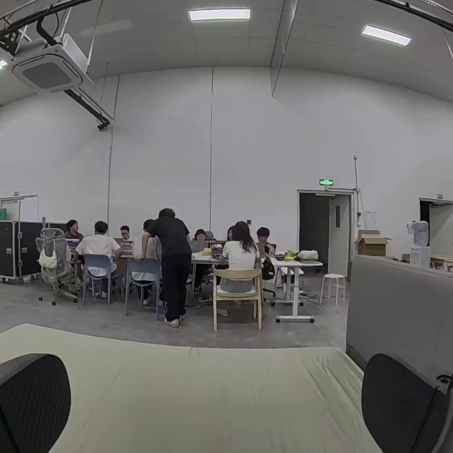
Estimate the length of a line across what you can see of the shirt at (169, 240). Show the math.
Real span ~ 46.8 cm
Opposite edges: (168, 216), (170, 255)
Span in the image = sqrt((170 - 168)**2 + (255 - 216)**2) = 39 px
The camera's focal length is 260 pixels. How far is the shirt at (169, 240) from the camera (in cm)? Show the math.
Distance = focal length * real span / span in the image = 260 * 46.8 / 39 = 312.0 cm
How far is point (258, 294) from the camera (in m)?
2.916
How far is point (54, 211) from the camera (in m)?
6.235
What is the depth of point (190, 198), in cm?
606.9
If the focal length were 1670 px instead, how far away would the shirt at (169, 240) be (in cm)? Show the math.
Distance = focal length * real span / span in the image = 1670 * 46.8 / 39 = 2004.0 cm
